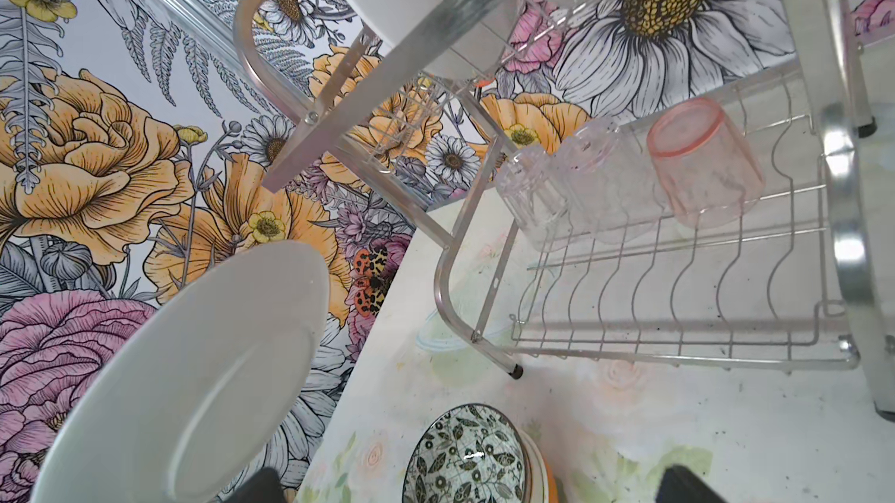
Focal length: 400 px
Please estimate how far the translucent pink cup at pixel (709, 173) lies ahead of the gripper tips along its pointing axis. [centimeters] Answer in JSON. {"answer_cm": 23.4}
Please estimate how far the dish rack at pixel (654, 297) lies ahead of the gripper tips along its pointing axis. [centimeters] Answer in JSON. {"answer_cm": 27.9}
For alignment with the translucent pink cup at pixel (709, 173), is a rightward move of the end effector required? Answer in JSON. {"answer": true}
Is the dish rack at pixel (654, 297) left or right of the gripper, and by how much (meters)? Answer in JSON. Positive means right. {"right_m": 0.188}
